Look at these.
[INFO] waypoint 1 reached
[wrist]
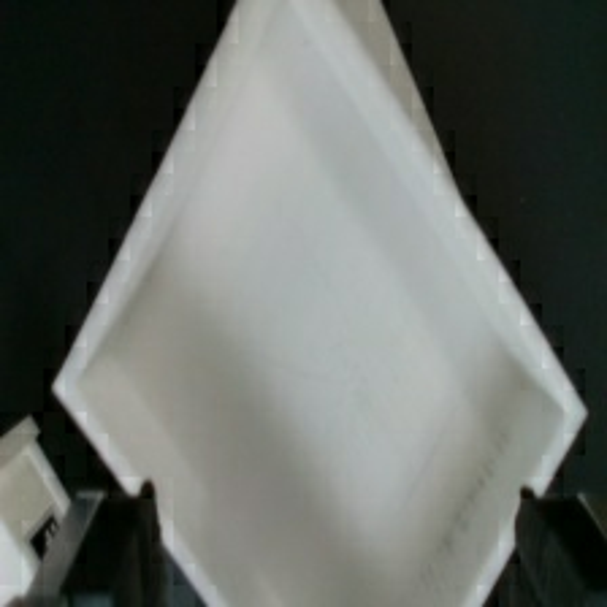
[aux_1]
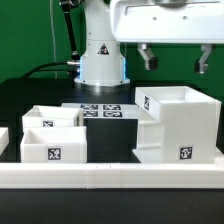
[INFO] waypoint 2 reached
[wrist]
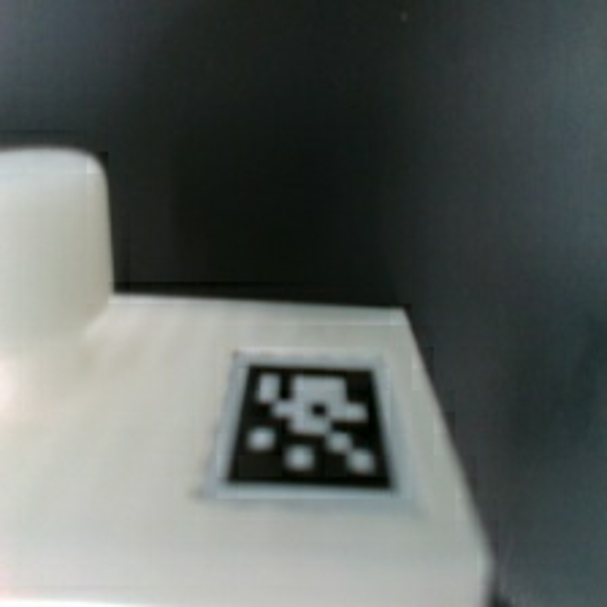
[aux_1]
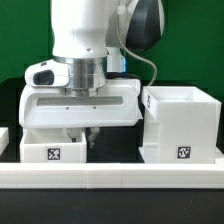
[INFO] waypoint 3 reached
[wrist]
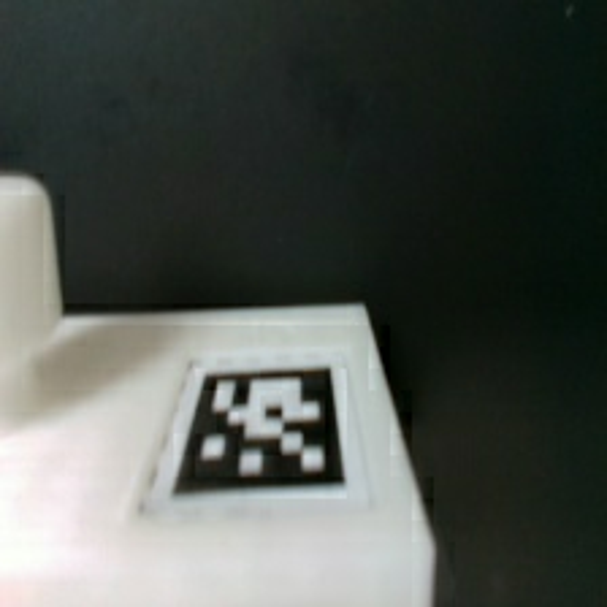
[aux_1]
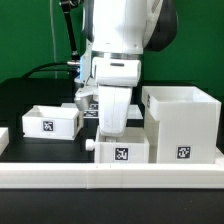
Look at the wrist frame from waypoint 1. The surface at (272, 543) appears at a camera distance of 7.5 inches.
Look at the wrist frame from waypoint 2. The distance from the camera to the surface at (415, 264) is 3.2 inches.
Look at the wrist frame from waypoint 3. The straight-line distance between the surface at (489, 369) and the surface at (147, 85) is 2.9 inches.
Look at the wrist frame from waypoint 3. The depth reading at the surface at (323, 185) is 3.3 inches.
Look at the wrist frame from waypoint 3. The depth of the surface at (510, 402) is 3.5 inches.
